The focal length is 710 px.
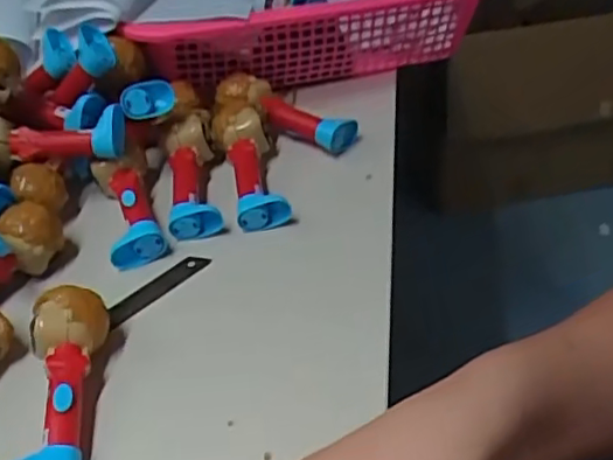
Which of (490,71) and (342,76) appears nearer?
(342,76)

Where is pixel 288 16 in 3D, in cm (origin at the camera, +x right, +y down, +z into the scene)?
(-1.5, -17.4, 58.8)

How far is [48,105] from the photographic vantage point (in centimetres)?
55.5

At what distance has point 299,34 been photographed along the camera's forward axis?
61.5 centimetres

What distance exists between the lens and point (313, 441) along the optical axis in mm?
531

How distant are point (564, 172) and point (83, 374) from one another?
147.2 cm

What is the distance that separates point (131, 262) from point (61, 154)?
0.353ft

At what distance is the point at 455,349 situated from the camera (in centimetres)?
180.7

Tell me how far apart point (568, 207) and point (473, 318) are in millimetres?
353

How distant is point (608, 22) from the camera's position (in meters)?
1.45

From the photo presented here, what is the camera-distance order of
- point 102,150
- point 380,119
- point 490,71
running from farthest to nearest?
1. point 490,71
2. point 380,119
3. point 102,150

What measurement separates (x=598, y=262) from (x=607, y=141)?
318 millimetres

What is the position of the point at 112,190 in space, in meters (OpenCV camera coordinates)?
(-0.148, -0.030, 0.540)

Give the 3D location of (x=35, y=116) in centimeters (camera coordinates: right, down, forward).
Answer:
(-20.8, -8.7, 54.4)

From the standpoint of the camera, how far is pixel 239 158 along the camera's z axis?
0.55 metres

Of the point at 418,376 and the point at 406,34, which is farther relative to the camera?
the point at 418,376

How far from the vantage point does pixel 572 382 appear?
31.9cm

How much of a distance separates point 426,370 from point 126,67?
4.343ft

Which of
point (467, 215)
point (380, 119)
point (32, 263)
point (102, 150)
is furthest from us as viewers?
point (467, 215)

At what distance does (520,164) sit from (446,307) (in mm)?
405

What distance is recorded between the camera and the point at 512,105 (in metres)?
1.49

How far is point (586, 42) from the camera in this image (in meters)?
1.45

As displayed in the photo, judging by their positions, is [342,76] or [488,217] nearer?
[342,76]
